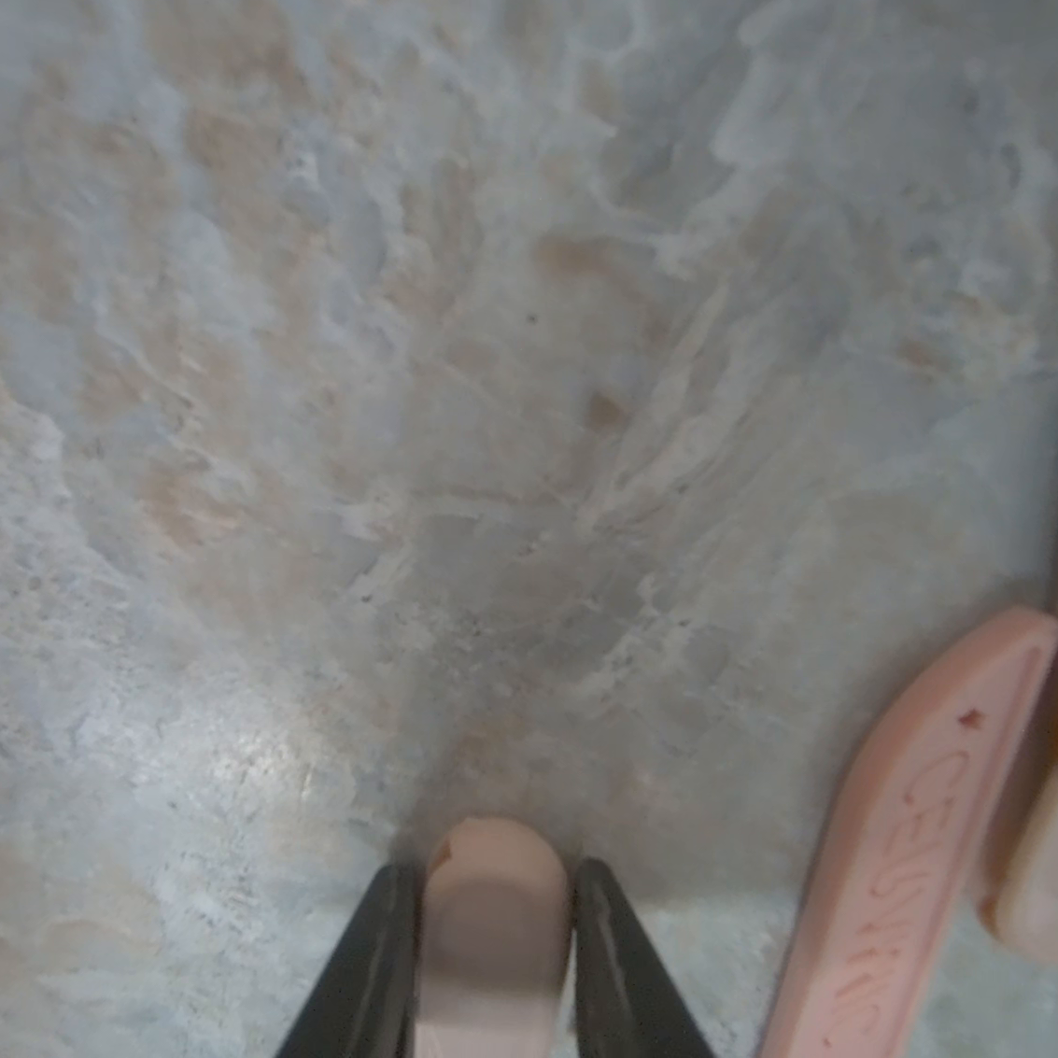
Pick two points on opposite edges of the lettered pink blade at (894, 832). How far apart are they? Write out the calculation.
Real span ≈ 2.3 cm
Opposite edges: (833, 809), (968, 861)
Apparent span = √((968 - 833)² + (861 - 809)²) = 145 px
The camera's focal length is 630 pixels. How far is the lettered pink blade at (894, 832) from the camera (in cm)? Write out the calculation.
Depth = focal length × real span / apparent span = 630 × 2.3 / 145 = 10.0 cm
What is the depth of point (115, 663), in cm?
8.8
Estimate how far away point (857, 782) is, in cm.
9.1
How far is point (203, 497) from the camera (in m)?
0.08
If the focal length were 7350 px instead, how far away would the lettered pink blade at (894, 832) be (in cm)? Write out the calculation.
Depth = focal length × real span / apparent span = 7350 × 2.3 / 145 = 116.6 cm
